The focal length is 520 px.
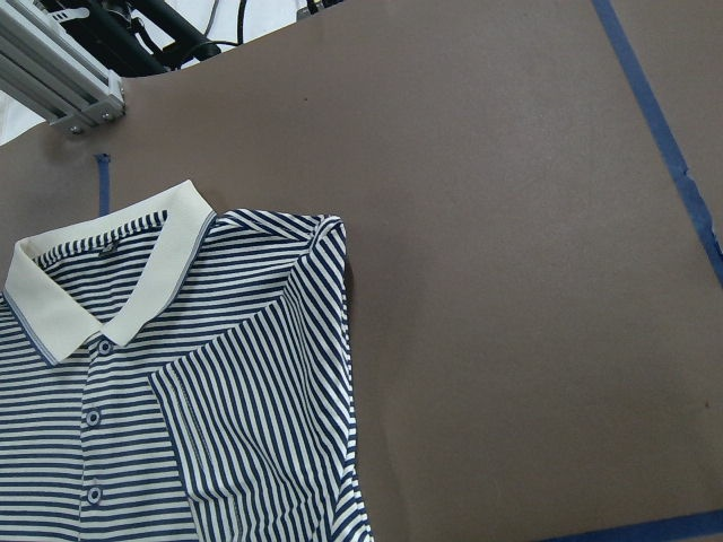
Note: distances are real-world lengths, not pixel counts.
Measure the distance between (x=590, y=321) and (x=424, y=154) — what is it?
15.1cm

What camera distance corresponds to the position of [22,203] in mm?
464

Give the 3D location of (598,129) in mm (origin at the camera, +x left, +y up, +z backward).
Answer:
(-145, 87, -323)

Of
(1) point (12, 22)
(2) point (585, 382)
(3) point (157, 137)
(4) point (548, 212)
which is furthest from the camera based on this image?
(3) point (157, 137)

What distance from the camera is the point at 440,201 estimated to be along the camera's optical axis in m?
0.342

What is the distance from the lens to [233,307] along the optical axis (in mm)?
364

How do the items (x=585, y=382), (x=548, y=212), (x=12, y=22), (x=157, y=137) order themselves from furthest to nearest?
1. (x=157, y=137)
2. (x=12, y=22)
3. (x=548, y=212)
4. (x=585, y=382)

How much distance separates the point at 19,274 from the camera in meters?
0.413

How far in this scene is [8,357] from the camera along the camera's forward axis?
1.356ft

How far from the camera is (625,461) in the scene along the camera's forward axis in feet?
0.873

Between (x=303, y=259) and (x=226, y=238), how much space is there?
0.075 metres

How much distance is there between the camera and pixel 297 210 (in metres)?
0.376

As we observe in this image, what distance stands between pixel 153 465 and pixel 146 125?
274 millimetres

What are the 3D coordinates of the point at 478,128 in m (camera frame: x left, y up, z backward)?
(-0.077, 0.094, -0.349)

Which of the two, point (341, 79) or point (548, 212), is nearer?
point (548, 212)

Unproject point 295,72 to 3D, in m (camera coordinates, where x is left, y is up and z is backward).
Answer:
(0.053, 0.155, -0.413)

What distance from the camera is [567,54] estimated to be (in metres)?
0.345

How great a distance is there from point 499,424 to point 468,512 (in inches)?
1.96

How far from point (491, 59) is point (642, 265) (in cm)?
17.3

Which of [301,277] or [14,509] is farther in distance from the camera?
[14,509]

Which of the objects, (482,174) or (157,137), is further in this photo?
(157,137)

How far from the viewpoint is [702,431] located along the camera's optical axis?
0.852 feet

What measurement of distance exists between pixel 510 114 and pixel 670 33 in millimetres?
109
